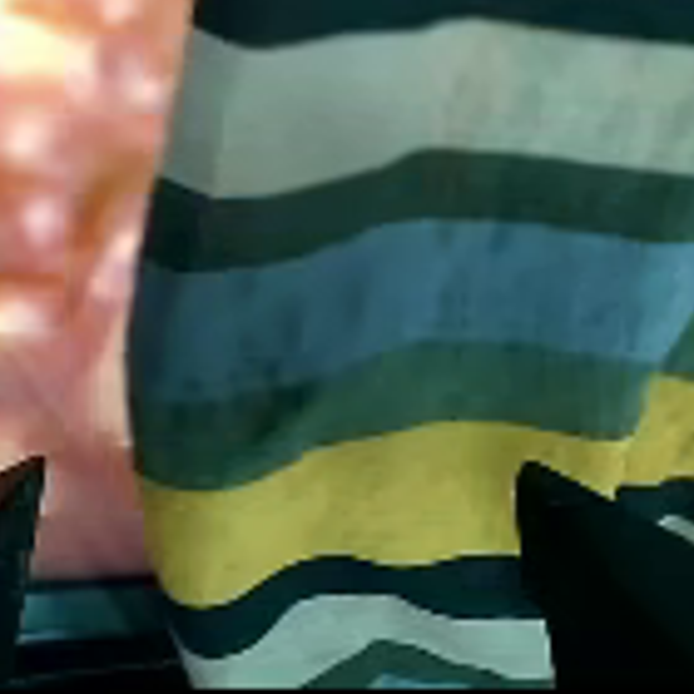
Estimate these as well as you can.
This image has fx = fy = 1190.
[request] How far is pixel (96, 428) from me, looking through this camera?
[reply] The scene depth at pixel (96, 428) is 211mm.
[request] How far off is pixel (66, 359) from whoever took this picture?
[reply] By my estimate, pixel (66, 359) is 198mm from the camera.
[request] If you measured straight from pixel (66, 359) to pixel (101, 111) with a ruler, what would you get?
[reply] Straight-line distance, pixel (66, 359) to pixel (101, 111): 45mm.
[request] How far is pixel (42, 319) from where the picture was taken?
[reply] The estimated depth of pixel (42, 319) from the camera is 190mm.
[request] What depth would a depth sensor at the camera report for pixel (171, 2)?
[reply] Looking through the camera, pixel (171, 2) is about 171mm away.
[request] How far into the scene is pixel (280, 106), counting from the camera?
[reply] From the viewpoint of this photo, pixel (280, 106) is 186mm away.
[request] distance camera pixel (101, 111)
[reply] The camera is separated from pixel (101, 111) by 174mm.
